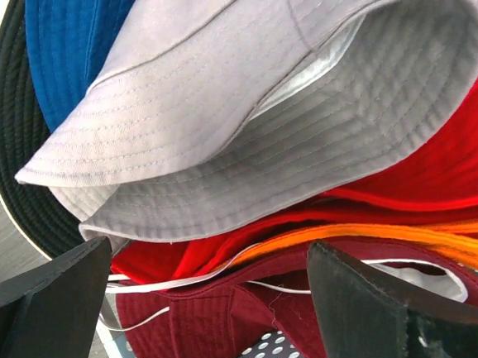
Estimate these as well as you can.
**If you nudge a selection box from the royal blue hat at x=72, y=26 to the red hat at x=223, y=312 on this image using arrow keys, do you press right or left?**
right

**A tray lid slides in from the camera's right side. Which is hidden last: the red hat at x=223, y=312 or the royal blue hat at x=72, y=26?**
the royal blue hat

